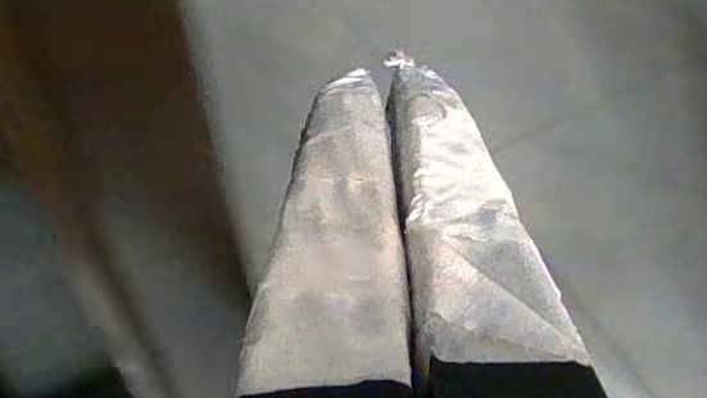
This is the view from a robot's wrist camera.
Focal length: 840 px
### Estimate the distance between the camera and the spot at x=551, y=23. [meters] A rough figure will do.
1.7

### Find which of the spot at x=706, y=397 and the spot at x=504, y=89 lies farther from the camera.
spot at x=504, y=89

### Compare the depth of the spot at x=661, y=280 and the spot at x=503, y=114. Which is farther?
spot at x=503, y=114

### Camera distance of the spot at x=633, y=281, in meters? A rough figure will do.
1.4

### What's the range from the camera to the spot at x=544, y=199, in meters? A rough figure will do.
1.5

